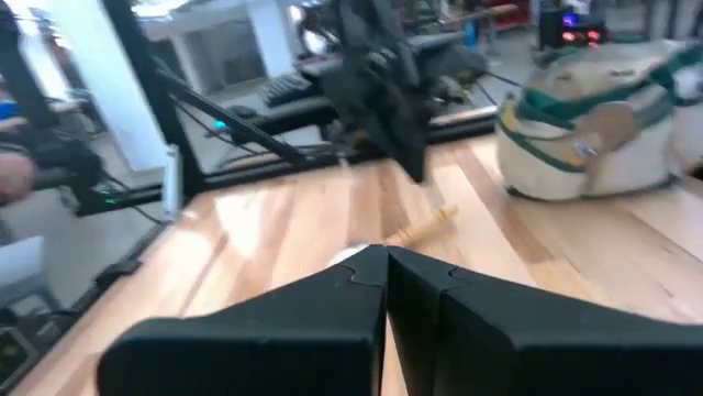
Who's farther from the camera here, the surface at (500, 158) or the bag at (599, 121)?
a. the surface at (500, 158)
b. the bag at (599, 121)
a
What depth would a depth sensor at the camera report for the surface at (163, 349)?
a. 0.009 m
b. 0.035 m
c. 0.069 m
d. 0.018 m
b
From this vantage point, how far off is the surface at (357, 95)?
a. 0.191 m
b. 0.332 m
b
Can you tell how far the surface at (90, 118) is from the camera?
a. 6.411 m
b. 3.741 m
b
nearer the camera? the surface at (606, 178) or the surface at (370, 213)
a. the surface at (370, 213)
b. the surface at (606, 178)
b
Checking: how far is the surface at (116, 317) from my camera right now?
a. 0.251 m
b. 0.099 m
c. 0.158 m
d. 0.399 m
d
